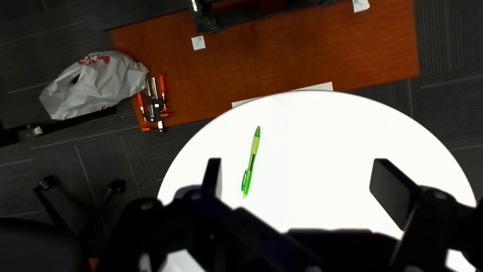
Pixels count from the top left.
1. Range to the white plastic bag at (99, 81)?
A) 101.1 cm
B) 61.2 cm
A
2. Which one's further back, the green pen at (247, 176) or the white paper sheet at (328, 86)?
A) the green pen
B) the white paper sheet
B
